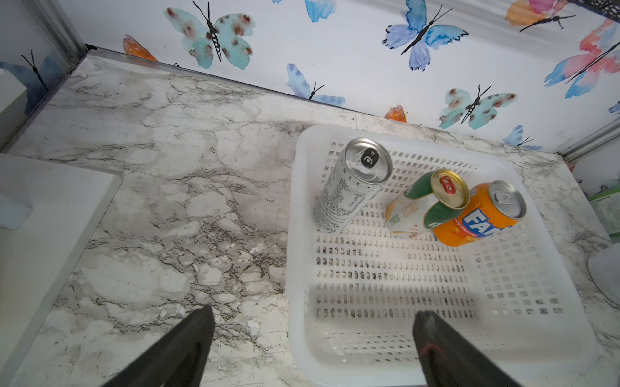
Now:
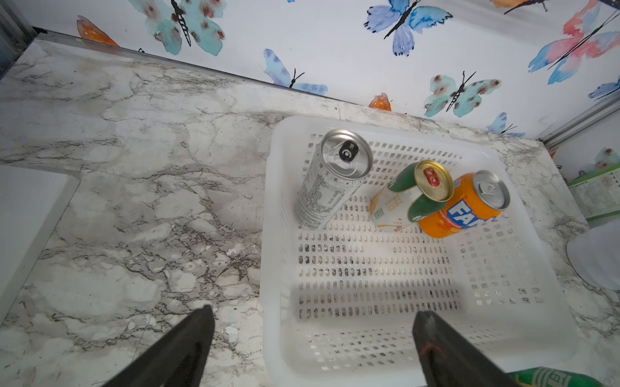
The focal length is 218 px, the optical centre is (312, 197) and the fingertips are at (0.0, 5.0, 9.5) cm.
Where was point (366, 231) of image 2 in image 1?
[382, 237]
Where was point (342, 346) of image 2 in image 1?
[359, 344]
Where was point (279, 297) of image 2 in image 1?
[303, 293]
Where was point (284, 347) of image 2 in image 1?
[308, 339]
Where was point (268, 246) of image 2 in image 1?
[293, 246]
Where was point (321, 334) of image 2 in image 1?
[338, 332]
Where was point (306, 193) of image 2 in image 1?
[327, 197]
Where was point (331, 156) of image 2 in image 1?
[353, 162]
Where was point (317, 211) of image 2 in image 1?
[337, 214]
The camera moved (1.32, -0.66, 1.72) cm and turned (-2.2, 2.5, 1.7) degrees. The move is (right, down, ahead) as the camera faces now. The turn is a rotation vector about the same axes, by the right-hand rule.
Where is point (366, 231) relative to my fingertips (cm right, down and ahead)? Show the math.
Match in image 1: (382, 237)
Lens distortion: small
Without the rotation = (382, 237) rotated by (2.2, -2.5, -1.7) degrees = (372, 226)
Parallax in x = 372 − 366 = 6 px, too small to triangulate
Estimated depth ≈ 34.0 cm
Right of the camera ≈ 8.4 cm
Down from the camera ≈ 5.0 cm
Offset = (right, down, depth) − fingertips = (8.4, 5.0, 34.0) − (0.0, 5.0, 9.5) = (8.4, 0.0, 24.5) cm
Between the fingers? no
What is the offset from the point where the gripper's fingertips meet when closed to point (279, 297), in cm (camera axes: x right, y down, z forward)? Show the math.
Match in image 1: (303, 293)
Lens distortion: small
Without the rotation = (303, 293) rotated by (2.2, -2.5, -1.7) degrees = (296, 284)
Parallax in x = 296 − 279 = 17 px
Pixels from centre = 296 − 312 = -16 px
Depth = (focal length × move right − pixels from centre × move ahead) ÷ parallax = (218 × 1.32 − (-16) × 1.72) ÷ 17 = (287.76 − (-27.52)) ÷ 17 = 315.28 ÷ 17 = 18.5 cm
Right of the camera ≈ -2.9 cm
Down from the camera ≈ 8.0 cm
Offset = (right, down, depth) − fingertips = (-2.9, 8.0, 18.5) − (0.0, 5.0, 9.5) = (-2.9, 3.0, 9.0) cm
Between the fingers? no
